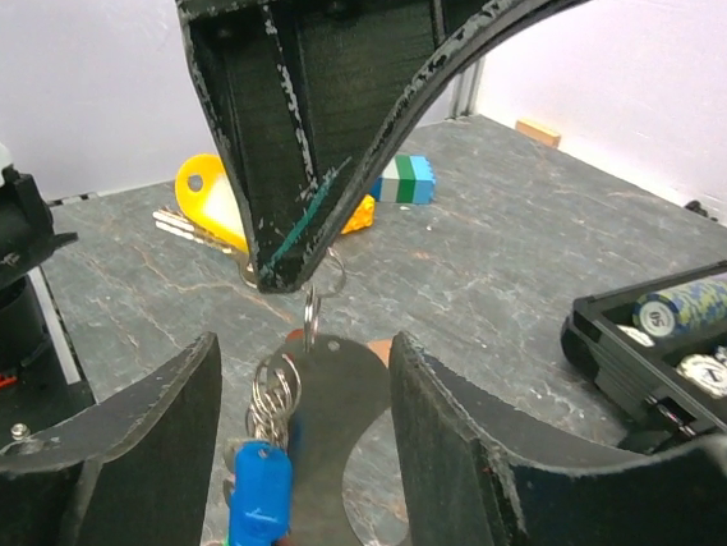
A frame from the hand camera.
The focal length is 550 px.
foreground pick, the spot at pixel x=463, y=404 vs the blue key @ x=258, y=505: The spot at pixel x=463, y=404
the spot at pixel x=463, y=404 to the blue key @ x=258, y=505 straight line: 6 inches
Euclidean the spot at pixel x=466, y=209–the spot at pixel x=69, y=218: 17 inches
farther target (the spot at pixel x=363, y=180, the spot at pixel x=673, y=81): The spot at pixel x=673, y=81
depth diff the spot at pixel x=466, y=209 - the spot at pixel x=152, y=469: 23 inches
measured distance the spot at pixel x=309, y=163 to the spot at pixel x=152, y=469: 4 inches
